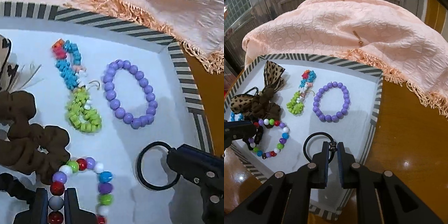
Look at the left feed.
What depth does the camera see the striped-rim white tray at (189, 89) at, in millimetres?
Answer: Maybe 228 millimetres.
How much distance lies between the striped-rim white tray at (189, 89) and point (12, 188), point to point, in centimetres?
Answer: Somewhere around 20.3 centimetres.
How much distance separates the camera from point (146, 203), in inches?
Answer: 7.0 inches, roughly.
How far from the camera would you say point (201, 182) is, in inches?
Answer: Depth: 5.8 inches.
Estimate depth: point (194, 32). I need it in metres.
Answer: I'd estimate 0.321 metres.
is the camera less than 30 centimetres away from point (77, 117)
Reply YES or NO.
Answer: YES.
